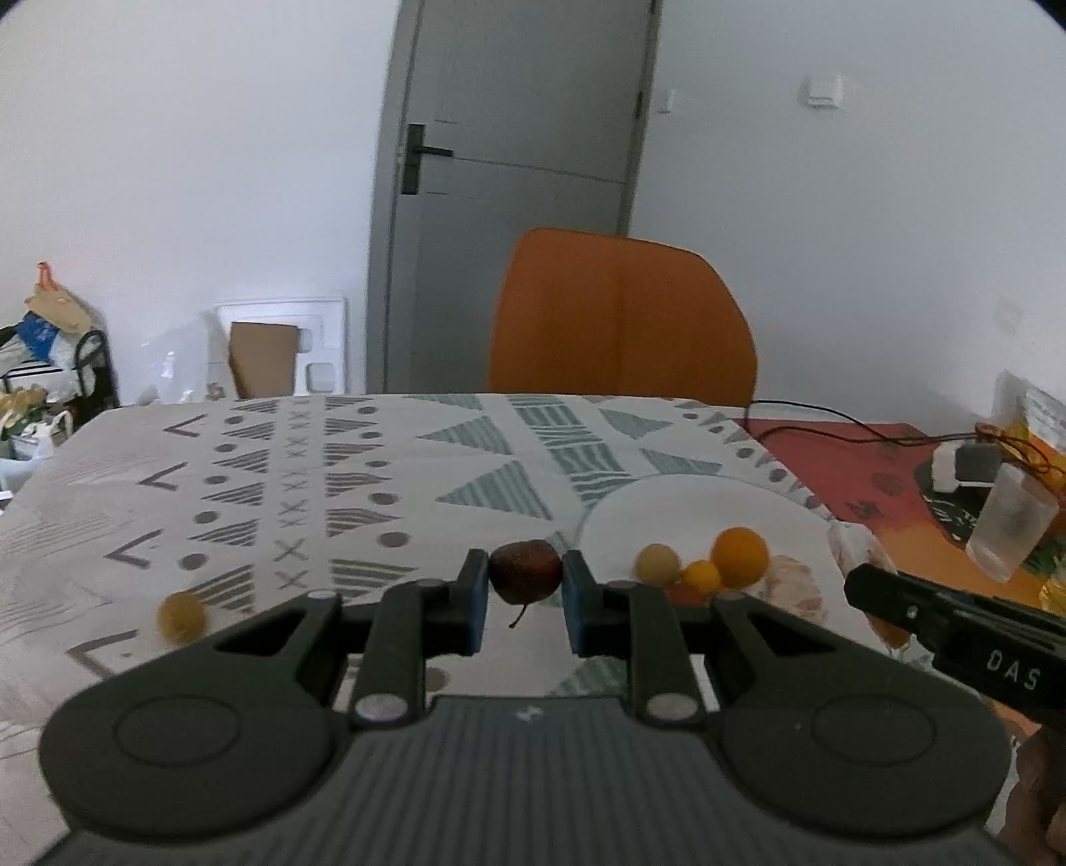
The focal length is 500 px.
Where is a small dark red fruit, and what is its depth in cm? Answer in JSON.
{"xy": [526, 571], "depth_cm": 13.5}
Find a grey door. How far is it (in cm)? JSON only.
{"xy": [513, 166], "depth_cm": 145.2}
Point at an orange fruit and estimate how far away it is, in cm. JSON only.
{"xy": [739, 557], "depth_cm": 27.9}
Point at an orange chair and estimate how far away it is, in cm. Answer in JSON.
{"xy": [619, 313], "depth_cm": 79.1}
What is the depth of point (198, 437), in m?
0.362
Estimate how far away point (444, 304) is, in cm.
162.2
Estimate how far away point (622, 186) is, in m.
1.579
